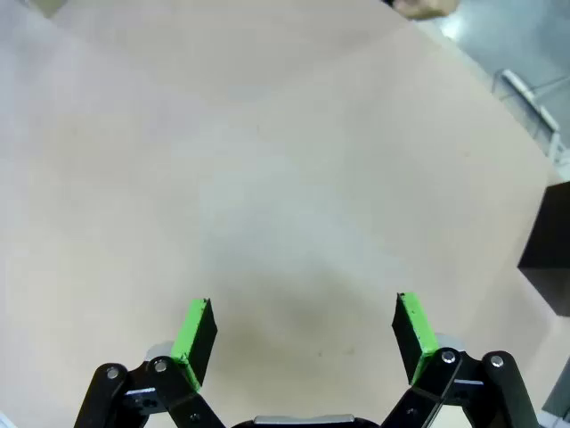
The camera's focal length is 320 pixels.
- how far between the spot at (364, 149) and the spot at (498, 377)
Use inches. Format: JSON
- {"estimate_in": 8.7}
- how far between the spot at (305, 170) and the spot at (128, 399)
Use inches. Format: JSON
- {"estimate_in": 8.3}
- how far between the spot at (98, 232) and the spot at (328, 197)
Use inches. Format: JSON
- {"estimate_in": 7.5}
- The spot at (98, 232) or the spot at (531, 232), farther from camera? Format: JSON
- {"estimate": "spot at (531, 232)"}
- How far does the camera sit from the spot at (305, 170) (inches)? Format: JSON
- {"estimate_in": 10.2}
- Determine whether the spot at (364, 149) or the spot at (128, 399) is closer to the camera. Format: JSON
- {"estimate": "spot at (128, 399)"}
